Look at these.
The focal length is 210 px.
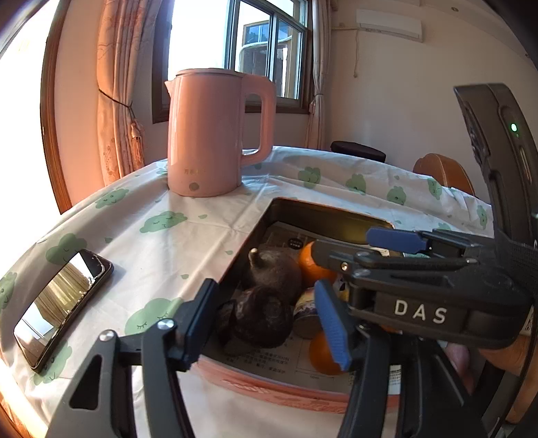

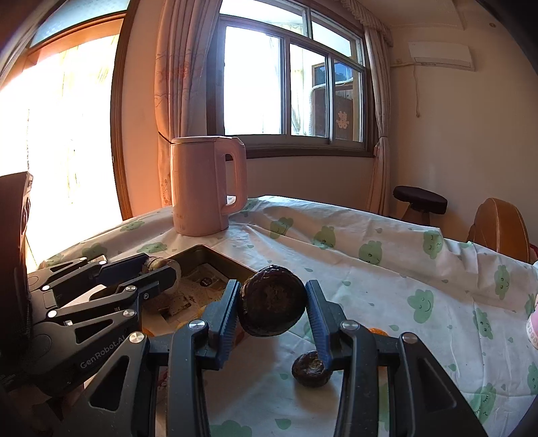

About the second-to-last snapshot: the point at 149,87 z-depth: 72.8 cm
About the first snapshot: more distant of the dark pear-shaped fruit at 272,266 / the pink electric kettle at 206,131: the pink electric kettle
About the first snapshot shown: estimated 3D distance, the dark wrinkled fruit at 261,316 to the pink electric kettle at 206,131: 28.3 cm
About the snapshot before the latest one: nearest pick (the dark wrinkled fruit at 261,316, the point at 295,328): the dark wrinkled fruit at 261,316
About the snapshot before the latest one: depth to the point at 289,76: 187.9 cm
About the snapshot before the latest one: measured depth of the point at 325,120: 230.2 cm
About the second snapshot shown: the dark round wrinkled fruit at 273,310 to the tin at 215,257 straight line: 21.3 cm
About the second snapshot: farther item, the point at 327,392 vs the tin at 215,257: the tin at 215,257
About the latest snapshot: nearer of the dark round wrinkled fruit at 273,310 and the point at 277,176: the dark round wrinkled fruit at 273,310
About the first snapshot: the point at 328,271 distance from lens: 16.3 cm
